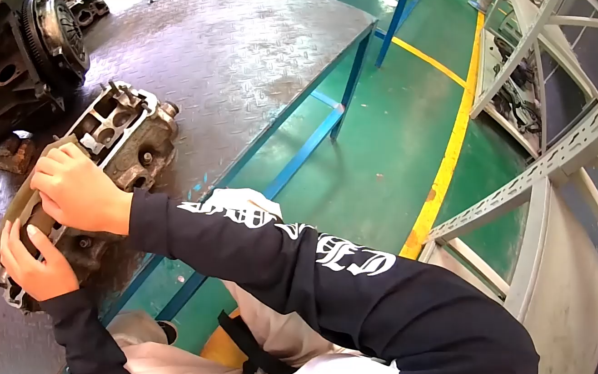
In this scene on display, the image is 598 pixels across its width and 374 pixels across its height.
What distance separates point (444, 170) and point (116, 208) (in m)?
1.452

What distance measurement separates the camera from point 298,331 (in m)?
0.386

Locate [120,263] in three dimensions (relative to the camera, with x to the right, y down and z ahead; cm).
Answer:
(-29.4, 12.6, 38.3)

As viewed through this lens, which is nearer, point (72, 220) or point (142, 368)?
point (72, 220)

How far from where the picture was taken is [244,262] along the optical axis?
0.301 m

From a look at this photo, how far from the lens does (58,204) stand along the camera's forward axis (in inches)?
8.72

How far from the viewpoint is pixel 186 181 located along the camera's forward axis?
45.0 centimetres

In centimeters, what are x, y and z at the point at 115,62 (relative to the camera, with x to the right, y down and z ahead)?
(-46.3, -34.6, 56.7)

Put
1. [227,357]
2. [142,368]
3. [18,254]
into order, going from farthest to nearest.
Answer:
1. [227,357]
2. [142,368]
3. [18,254]

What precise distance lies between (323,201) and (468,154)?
0.945 metres

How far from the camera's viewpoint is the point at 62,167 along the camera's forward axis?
22.9 cm

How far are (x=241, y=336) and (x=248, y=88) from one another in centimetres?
52.6

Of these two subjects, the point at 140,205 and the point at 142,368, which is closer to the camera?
the point at 140,205

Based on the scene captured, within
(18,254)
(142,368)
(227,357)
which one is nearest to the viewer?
(18,254)

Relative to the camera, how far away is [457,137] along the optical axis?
1.446 metres

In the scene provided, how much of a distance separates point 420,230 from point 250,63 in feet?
3.290

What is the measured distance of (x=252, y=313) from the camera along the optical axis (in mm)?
394

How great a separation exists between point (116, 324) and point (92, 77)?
0.620 metres

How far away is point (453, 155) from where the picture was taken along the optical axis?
1.379 metres

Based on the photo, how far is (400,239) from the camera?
117.5 cm

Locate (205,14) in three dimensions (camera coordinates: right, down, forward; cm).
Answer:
(-24.0, -50.0, 65.8)

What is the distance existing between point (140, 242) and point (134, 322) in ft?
1.368
